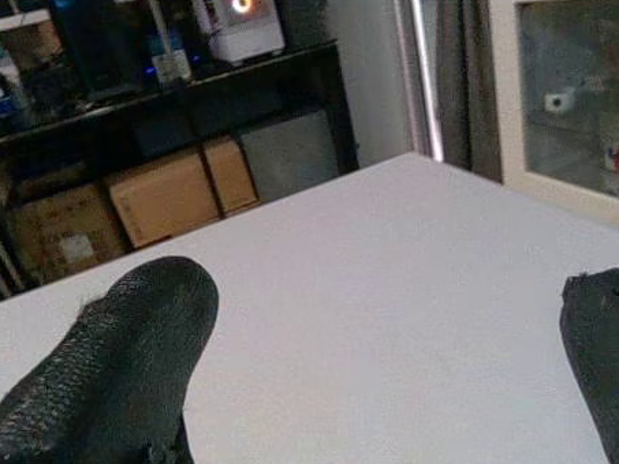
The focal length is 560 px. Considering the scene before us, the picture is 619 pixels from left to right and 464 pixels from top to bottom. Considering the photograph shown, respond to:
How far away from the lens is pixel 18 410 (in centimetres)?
6.2

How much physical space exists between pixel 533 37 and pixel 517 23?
0.035 metres

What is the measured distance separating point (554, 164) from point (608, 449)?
0.939 meters

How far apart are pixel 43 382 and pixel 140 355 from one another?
0.45 inches

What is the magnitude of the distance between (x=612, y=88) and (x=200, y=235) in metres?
0.638

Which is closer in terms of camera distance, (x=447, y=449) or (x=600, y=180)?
(x=447, y=449)

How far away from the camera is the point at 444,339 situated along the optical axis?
0.339 metres

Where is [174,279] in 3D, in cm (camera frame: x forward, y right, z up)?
(8.8, -2.1, -0.7)

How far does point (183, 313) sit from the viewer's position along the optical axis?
0.087m

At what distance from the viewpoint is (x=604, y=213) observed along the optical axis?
0.842 m

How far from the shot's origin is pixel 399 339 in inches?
13.79

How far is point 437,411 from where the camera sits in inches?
11.41

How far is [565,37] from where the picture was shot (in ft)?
2.775

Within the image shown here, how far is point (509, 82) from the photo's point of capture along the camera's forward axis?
3.064ft

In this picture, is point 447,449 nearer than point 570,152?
Yes

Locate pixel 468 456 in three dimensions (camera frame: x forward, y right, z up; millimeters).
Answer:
(261, 76, -108)

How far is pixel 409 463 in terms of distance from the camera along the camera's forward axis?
0.267 metres

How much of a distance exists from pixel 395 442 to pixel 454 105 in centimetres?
127.8

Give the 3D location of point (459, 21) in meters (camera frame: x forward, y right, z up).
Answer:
(1.348, 0.367, 0.515)
